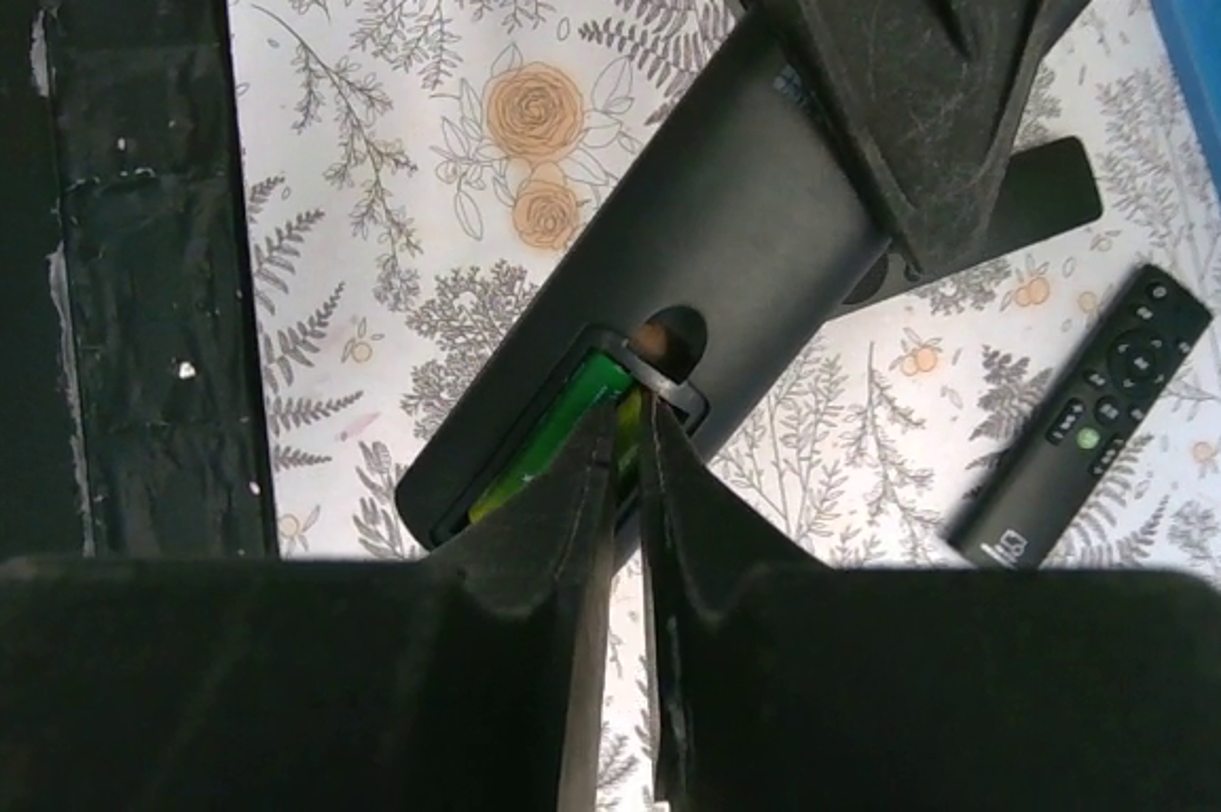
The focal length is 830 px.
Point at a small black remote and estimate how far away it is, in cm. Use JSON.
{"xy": [1050, 472], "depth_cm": 34.6}
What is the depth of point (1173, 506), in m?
0.368
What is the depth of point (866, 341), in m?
0.349
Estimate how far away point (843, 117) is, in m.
0.132
